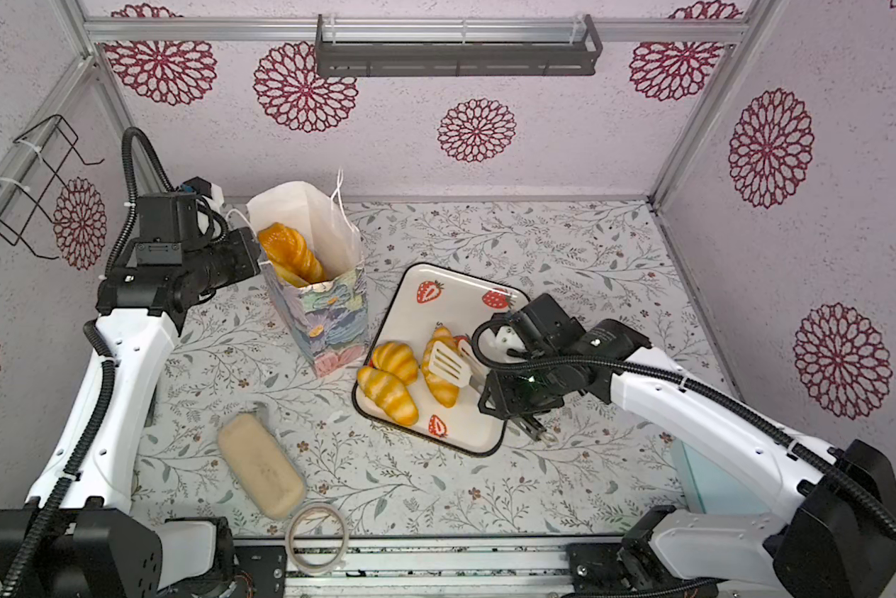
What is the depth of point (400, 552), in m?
0.79
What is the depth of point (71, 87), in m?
0.90
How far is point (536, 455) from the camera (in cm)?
87.0
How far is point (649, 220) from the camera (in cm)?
121.0
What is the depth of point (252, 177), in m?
1.23
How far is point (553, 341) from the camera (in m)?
0.63
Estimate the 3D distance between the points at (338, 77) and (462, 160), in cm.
34.8
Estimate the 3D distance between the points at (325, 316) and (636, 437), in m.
0.56
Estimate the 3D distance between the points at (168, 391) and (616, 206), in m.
1.04
